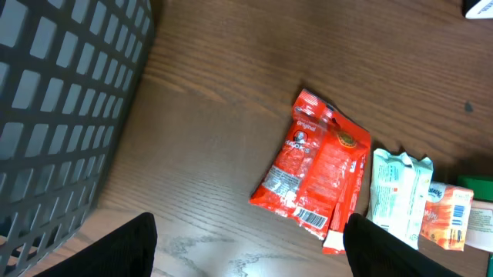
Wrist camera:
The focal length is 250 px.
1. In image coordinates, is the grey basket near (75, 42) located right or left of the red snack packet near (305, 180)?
Left
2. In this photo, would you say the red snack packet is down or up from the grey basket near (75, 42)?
Down
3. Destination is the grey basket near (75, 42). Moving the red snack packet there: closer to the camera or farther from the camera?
Closer
